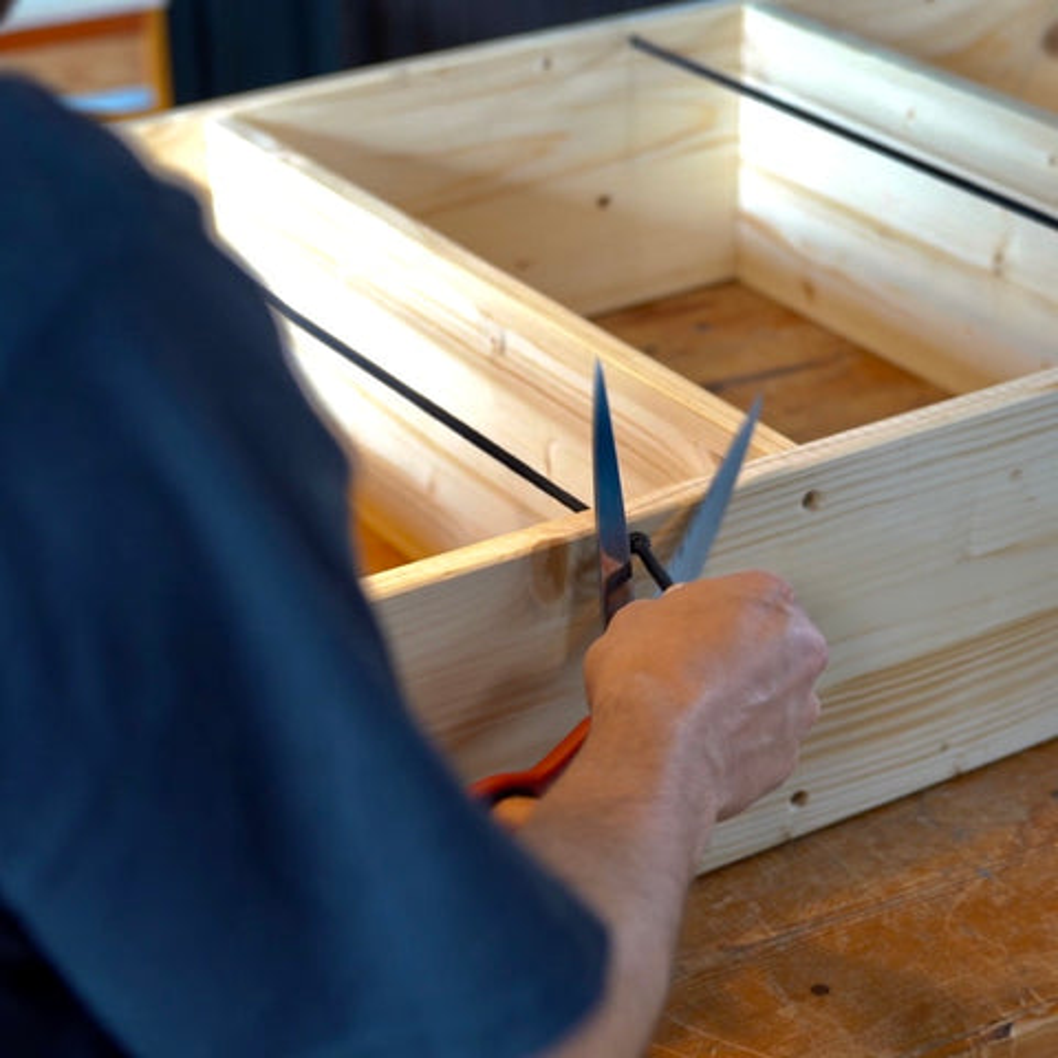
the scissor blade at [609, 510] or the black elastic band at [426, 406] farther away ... The black elastic band
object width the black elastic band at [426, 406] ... 0.6 centimetres
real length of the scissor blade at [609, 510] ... 10.0 centimetres
